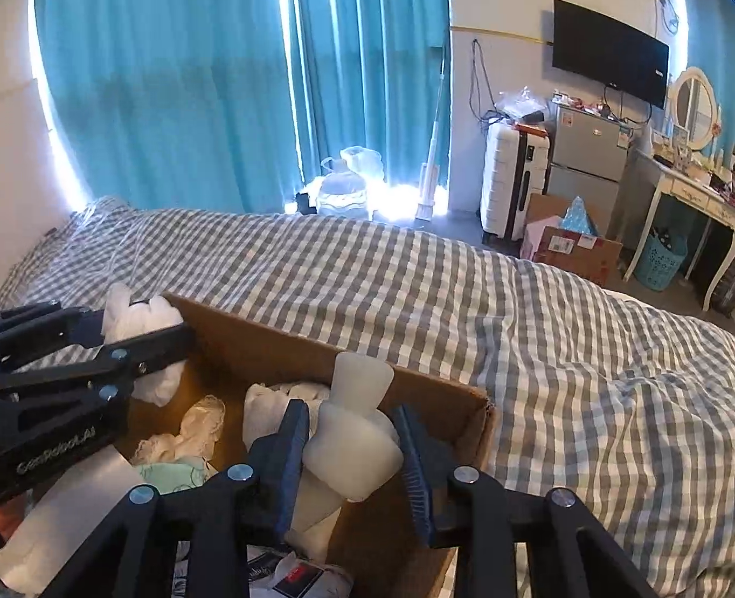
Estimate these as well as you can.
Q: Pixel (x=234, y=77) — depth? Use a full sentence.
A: In camera coordinates, pixel (x=234, y=77) has a depth of 123.6 centimeters.
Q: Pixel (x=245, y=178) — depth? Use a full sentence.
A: In camera coordinates, pixel (x=245, y=178) has a depth of 153.5 centimeters.
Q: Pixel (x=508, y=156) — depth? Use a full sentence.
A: In camera coordinates, pixel (x=508, y=156) has a depth of 134.4 centimeters.
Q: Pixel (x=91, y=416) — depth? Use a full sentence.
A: In camera coordinates, pixel (x=91, y=416) has a depth of 7.2 centimeters.
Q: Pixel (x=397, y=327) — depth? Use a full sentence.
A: In camera coordinates, pixel (x=397, y=327) has a depth of 28.3 centimeters.
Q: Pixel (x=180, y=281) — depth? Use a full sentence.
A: In camera coordinates, pixel (x=180, y=281) has a depth of 37.9 centimeters.
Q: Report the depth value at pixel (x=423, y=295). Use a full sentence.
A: Measured from the camera, pixel (x=423, y=295) is 31.4 centimeters away.
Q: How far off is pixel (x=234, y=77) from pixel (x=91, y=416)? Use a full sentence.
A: The distance separating pixel (x=91, y=416) and pixel (x=234, y=77) is roughly 169.2 centimeters.
